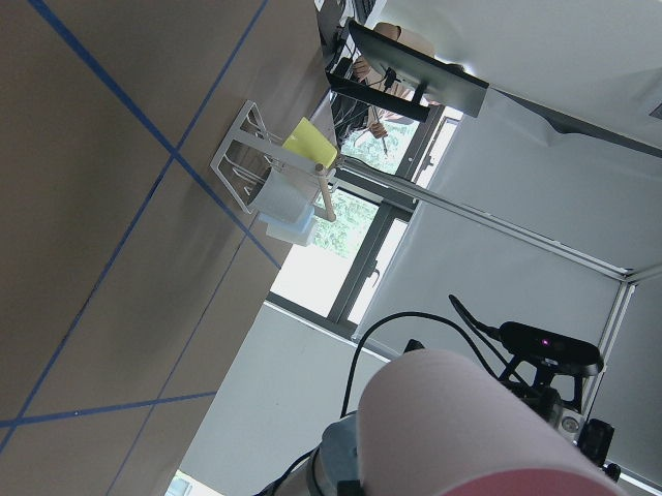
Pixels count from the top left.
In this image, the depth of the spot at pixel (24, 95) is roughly 418mm.
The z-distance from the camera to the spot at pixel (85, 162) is 521mm.
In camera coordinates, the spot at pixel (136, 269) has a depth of 705mm.
